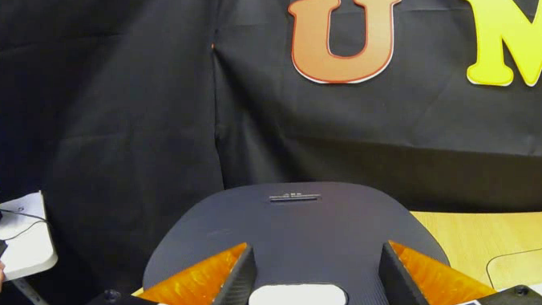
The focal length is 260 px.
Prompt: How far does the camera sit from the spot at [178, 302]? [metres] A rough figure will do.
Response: 0.09 m.

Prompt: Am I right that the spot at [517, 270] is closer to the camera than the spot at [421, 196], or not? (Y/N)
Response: Y.

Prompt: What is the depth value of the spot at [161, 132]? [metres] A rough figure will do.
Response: 0.70 m.

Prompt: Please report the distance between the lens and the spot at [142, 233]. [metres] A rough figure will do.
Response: 0.70 m.

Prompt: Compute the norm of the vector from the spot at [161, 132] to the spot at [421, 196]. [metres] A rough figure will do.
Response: 0.71 m.

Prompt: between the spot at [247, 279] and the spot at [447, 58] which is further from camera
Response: The spot at [447, 58].

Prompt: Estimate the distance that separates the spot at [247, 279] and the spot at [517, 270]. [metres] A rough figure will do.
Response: 0.43 m.

